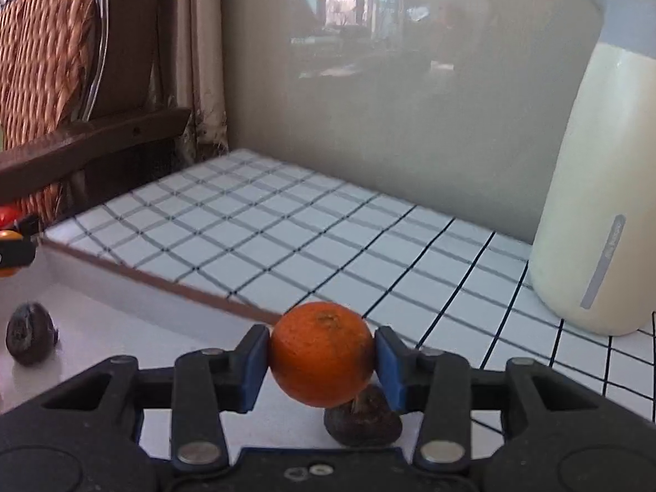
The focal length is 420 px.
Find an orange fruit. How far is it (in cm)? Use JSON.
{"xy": [321, 354], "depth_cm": 12.4}
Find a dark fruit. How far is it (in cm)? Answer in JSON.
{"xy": [31, 336], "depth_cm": 22.1}
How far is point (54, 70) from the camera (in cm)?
52.6
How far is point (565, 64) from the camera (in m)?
0.332
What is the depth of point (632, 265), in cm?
24.0
